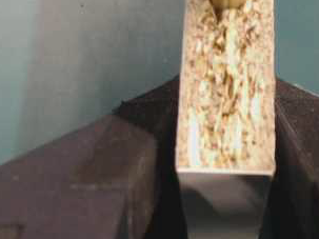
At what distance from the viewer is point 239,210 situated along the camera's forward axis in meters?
0.149

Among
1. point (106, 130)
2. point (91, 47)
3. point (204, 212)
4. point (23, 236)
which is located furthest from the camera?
point (91, 47)

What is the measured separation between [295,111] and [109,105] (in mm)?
61

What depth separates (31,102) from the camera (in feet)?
0.581

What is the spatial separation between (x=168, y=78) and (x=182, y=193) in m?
0.046

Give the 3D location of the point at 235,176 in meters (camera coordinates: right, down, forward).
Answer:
(0.014, 0.011, 0.128)

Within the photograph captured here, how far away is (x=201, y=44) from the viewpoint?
121mm

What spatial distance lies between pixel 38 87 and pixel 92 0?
0.096ft

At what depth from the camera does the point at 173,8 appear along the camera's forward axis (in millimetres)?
186

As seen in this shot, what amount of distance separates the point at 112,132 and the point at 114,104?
55mm

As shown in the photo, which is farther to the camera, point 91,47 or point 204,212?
point 91,47

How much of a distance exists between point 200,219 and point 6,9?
0.266 feet

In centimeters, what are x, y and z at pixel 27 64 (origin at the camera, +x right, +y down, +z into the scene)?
(-3.5, -1.5, 18.1)

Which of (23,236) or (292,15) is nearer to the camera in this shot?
(23,236)

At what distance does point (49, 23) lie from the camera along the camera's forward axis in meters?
0.185

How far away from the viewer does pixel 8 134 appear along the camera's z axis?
0.174m

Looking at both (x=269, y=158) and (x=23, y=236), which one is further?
(x=269, y=158)

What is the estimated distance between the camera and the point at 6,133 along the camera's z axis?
174 mm

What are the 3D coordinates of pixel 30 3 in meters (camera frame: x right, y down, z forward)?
(-0.036, -0.032, 0.188)

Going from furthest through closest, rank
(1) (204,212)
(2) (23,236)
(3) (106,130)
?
(1) (204,212)
(3) (106,130)
(2) (23,236)

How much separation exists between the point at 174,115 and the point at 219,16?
26mm

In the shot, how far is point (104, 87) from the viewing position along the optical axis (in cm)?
17.8

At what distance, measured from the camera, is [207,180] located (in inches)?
5.19
